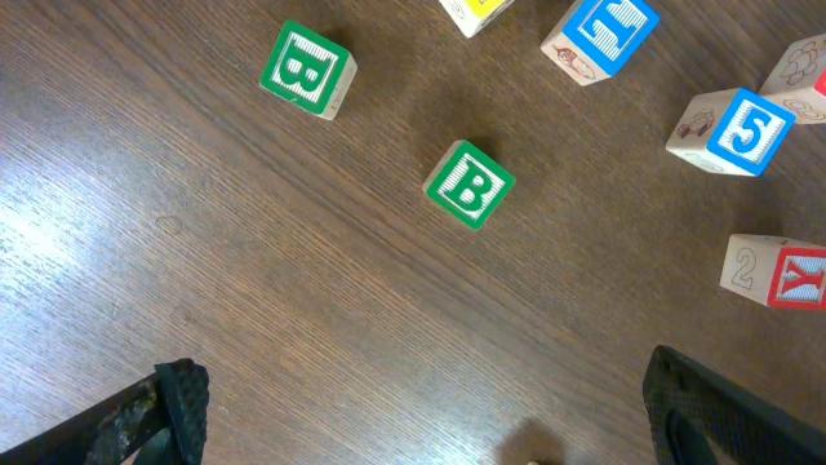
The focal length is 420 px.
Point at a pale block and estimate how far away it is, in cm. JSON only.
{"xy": [776, 265], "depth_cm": 19.6}
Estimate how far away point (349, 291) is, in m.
0.23
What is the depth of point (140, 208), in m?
0.22
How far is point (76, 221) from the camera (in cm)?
22.0
